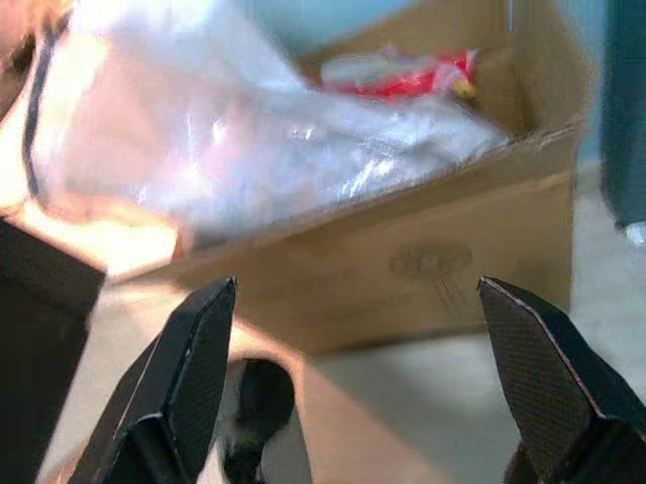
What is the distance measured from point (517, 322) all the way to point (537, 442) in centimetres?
2.5

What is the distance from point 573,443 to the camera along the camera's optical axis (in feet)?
0.23

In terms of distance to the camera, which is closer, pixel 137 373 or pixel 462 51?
pixel 137 373

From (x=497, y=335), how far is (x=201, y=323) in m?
0.07

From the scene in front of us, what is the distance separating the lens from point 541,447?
0.08m

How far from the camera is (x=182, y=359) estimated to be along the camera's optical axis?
0.252 ft

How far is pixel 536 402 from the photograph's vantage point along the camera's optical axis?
83 mm

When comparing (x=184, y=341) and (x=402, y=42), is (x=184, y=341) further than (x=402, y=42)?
No

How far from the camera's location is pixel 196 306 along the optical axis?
91 millimetres

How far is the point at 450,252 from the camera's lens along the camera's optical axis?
0.40 meters

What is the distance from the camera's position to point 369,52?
1.584 feet

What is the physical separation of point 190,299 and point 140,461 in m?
0.04

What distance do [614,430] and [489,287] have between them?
0.05m

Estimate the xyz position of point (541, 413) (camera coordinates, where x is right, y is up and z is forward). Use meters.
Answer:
(0.044, -0.035, 0.082)

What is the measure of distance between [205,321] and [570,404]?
0.235 feet

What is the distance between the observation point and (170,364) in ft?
0.25

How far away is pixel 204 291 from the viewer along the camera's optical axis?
0.329 feet

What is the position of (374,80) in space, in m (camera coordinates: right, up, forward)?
(0.061, 0.187, 0.485)

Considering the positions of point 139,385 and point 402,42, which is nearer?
point 139,385

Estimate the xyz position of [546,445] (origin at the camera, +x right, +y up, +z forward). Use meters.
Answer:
(0.044, -0.041, 0.079)
